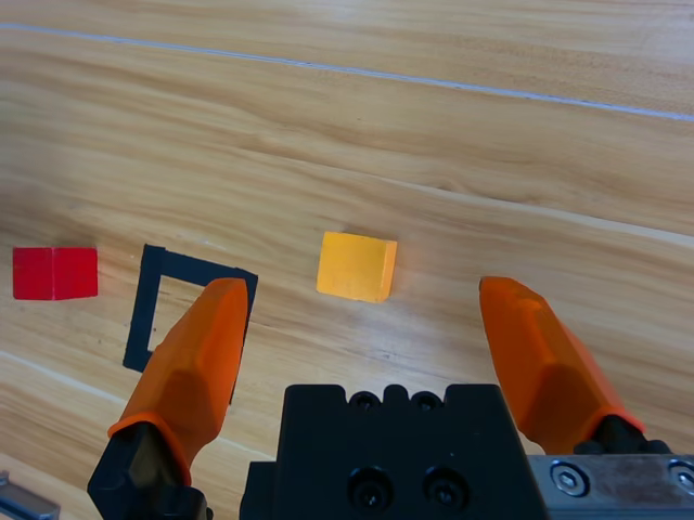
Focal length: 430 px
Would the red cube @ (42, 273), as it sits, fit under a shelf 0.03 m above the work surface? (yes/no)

no

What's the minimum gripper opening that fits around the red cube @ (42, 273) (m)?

0.039

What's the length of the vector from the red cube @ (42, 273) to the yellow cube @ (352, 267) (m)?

0.240

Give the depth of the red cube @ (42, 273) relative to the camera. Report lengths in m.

0.316

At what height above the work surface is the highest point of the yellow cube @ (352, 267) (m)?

0.039

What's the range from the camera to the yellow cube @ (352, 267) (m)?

0.255

